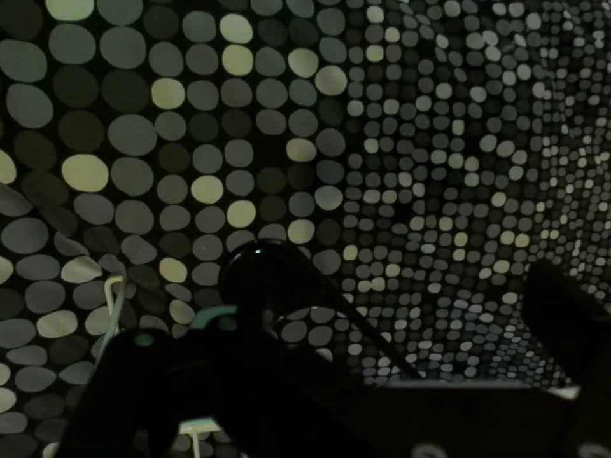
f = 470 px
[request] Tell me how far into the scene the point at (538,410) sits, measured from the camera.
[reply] Approximately 8.8 centimetres
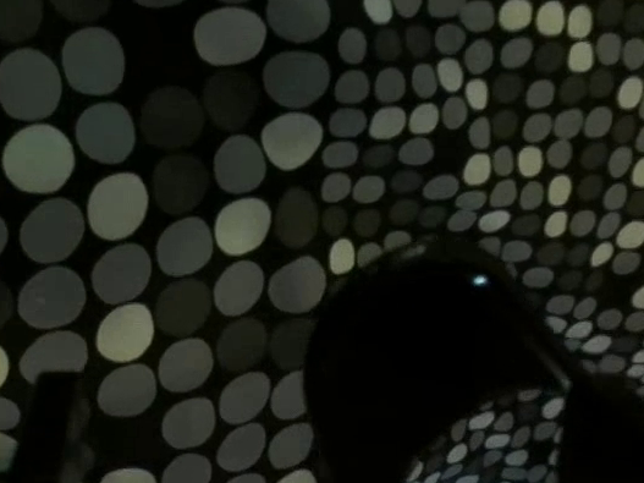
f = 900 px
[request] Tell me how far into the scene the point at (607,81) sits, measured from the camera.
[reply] Approximately 37.5 centimetres
